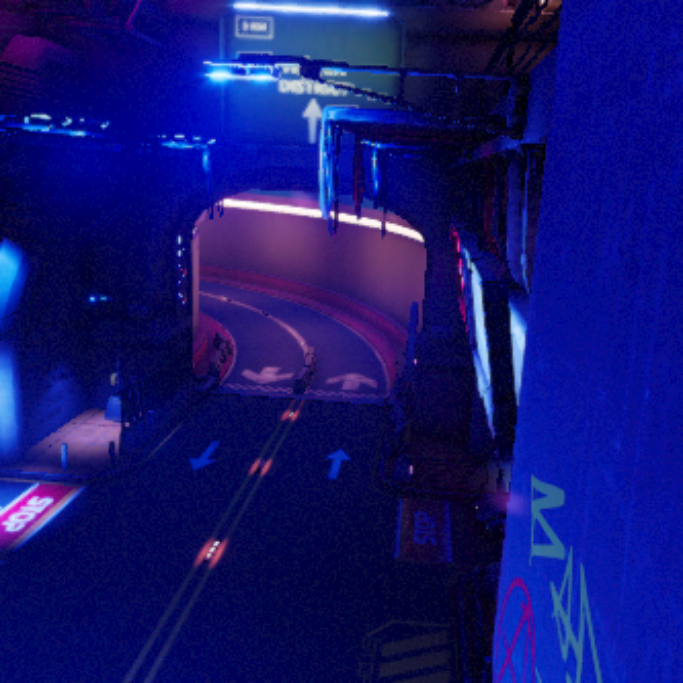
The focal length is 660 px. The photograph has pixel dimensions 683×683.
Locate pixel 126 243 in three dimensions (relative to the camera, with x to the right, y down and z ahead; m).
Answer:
(-9.82, -4.58, 31.15)

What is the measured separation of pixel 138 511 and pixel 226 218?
50.1 meters

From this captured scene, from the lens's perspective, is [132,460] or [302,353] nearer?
[132,460]

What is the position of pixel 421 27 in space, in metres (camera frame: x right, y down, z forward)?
(3.40, -13.05, 26.85)

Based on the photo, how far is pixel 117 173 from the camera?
24264 millimetres

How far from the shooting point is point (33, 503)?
24344 millimetres

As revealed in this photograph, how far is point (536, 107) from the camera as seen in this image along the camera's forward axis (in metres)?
5.71

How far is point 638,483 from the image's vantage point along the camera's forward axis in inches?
89.2

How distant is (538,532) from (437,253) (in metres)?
26.1

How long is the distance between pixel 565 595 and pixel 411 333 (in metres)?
16.7

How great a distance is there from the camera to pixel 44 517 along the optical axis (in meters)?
23.4

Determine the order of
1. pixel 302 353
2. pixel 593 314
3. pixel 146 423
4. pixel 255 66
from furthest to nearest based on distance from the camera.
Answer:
pixel 302 353
pixel 146 423
pixel 255 66
pixel 593 314

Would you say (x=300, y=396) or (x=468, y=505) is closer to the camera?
(x=468, y=505)

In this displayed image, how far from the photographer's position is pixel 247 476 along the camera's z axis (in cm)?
2675

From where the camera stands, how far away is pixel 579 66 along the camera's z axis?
3644 millimetres

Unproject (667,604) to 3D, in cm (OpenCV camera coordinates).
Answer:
(100, 80, 195)

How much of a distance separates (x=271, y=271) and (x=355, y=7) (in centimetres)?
4162

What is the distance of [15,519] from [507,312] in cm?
2263

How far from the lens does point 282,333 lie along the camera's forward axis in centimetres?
4978

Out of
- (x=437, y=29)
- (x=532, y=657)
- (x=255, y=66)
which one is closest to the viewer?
(x=532, y=657)

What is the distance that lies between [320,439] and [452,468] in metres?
6.42

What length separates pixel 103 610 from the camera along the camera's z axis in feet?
61.5
